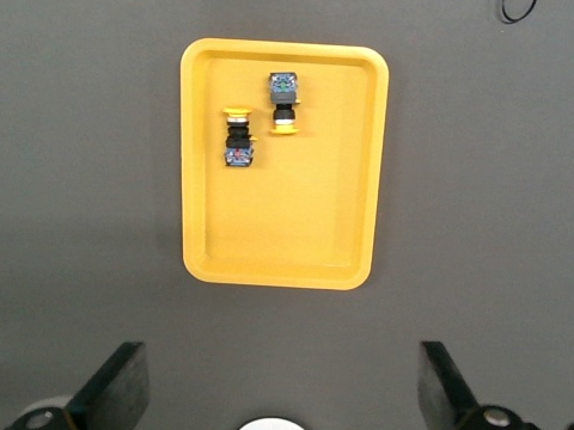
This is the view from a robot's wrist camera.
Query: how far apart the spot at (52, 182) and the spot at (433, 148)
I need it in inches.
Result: 21.4 in.
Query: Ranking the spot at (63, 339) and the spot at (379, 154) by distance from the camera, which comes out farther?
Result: The spot at (63, 339).
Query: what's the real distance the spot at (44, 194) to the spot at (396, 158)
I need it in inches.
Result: 20.0 in.
